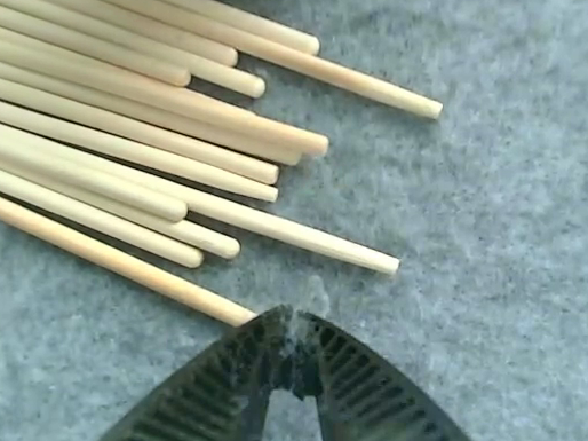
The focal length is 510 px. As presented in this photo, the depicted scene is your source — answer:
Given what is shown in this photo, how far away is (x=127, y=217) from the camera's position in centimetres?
14.4

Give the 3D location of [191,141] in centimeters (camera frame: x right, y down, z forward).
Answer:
(-2.8, -2.2, 14.4)

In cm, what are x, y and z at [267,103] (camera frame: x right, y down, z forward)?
(-0.8, -3.3, 14.8)

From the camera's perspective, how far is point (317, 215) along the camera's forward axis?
0.141 metres

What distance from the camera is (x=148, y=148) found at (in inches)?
5.73

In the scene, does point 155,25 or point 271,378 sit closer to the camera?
point 271,378

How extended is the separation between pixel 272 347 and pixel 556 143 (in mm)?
94

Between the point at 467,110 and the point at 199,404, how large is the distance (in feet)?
0.338

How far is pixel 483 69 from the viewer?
14.3 cm

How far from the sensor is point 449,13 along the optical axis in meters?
0.147

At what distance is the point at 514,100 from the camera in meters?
0.140

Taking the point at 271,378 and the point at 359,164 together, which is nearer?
the point at 271,378

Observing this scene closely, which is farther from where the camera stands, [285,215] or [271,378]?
[285,215]

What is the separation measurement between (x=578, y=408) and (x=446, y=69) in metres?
0.096

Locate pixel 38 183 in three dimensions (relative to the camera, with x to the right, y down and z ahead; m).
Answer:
(-0.071, -0.010, 0.149)

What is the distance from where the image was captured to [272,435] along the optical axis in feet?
0.439

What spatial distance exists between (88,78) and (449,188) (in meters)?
0.106

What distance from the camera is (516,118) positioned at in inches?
5.49

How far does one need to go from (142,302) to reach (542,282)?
0.352 feet

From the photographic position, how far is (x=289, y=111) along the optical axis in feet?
0.483

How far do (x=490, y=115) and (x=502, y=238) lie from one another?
0.035 m
